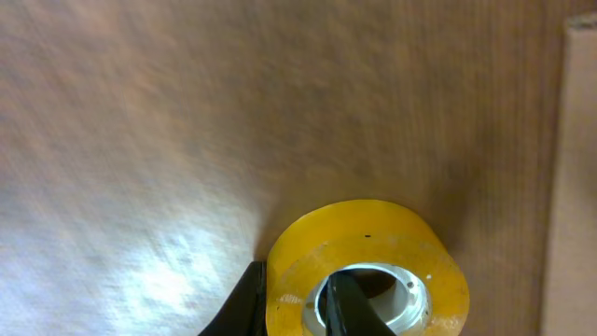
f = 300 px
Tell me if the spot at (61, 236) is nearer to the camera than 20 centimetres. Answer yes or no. yes
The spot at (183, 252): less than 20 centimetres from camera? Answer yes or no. yes
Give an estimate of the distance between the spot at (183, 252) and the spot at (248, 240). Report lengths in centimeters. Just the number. 2.1
